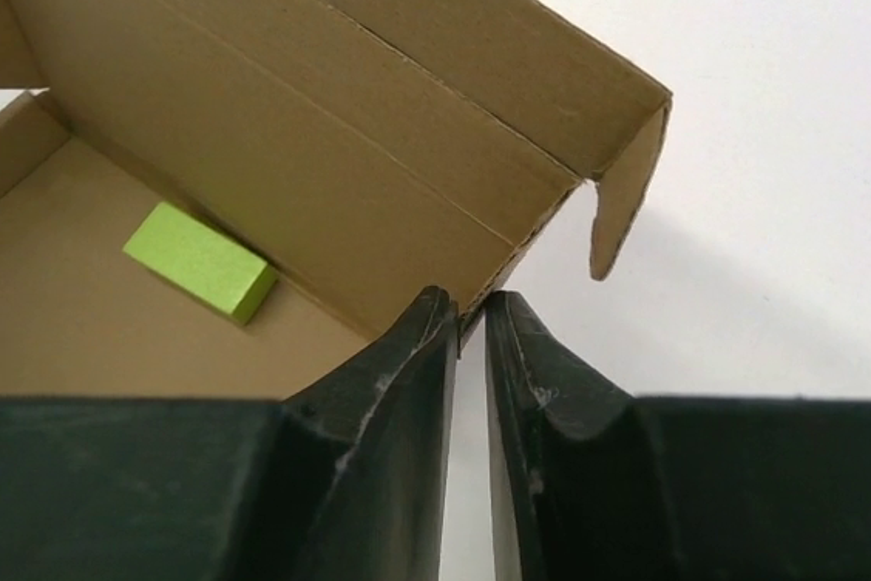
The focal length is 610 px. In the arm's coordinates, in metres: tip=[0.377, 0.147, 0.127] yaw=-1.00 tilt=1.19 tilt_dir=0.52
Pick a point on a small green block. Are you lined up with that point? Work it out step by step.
Small green block: pixel (176, 246)
Spot straight below the gripper: (437, 354)
Gap right in the picture ≈ -0.104 m
Gap up in the picture ≈ 0.036 m
Picture right, in the arm's axes = (cos(yaw), sin(yaw)) = (cos(-1.00), sin(-1.00)) = (0.540, -0.841)
Picture up, in the arm's axes = (-sin(yaw), cos(yaw)) = (0.841, 0.540)
Move = gap right * picture right + gap up * picture up = -0.104 * (0.540, -0.841) + 0.036 * (0.841, 0.540) = (-0.026, 0.107) m
Goal = tip + move = (0.377, 0.147) + (-0.026, 0.107) = (0.351, 0.254) m
Distance to move = sqrt((-0.026)^2 + 0.107^2) = 0.110 m
Lined up (within 0.02 m)? 0.110 >= 0.02, so no
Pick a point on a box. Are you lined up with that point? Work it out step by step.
Box: pixel (261, 53)
Spot straight below the gripper: (437, 354)
Gap right in the picture ≈ -0.057 m
Gap up in the picture ≈ 0.064 m
Picture right, in the arm's axes = (cos(yaw), sin(yaw)) = (cos(-1.00), sin(-1.00)) = (0.540, -0.841)
Picture up, in the arm's axes = (-sin(yaw), cos(yaw)) = (0.841, 0.540)
Move = gap right * picture right + gap up * picture up = -0.057 * (0.540, -0.841) + 0.064 * (0.841, 0.540) = (0.023, 0.082) m
Goal = tip + move = (0.377, 0.147) + (0.023, 0.082) = (0.400, 0.229) m
Distance to move = sqrt(0.023^2 + 0.082^2) = 0.085 m
Lined up (within 0.02 m)? 0.085 >= 0.02, so no
